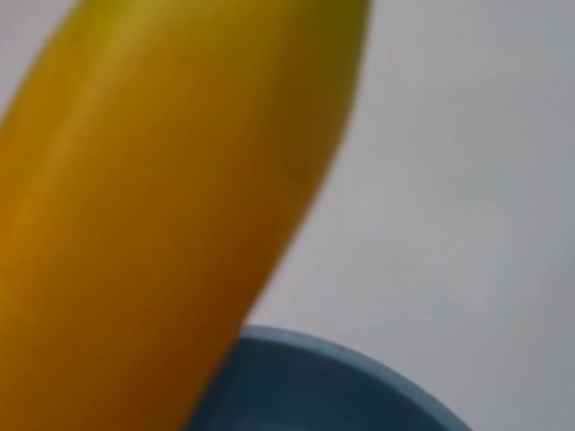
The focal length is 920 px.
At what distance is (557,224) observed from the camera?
1.123ft

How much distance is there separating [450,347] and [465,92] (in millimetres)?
121

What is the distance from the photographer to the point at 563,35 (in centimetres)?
39.4

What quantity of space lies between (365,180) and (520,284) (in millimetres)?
83

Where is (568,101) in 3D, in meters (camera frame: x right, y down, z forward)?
(0.115, -0.047, 0.373)

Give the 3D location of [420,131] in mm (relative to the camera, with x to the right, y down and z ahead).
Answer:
(56, -36, 389)

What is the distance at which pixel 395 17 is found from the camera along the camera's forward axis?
17.10 inches

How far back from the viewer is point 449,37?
1.364 feet

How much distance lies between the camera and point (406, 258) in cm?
35.5

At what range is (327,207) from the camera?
38.2 cm

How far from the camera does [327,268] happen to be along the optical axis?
36.4 cm

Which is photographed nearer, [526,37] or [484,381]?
[484,381]

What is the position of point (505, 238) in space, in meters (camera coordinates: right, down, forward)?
(0.083, 0.009, 0.346)

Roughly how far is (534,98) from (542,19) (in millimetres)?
46

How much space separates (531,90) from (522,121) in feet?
0.054

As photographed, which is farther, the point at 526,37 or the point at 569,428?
the point at 526,37

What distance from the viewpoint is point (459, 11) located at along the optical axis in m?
0.423

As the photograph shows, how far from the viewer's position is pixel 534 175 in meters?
0.358

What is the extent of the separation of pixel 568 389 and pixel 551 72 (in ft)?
0.472

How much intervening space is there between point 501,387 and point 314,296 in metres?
0.082
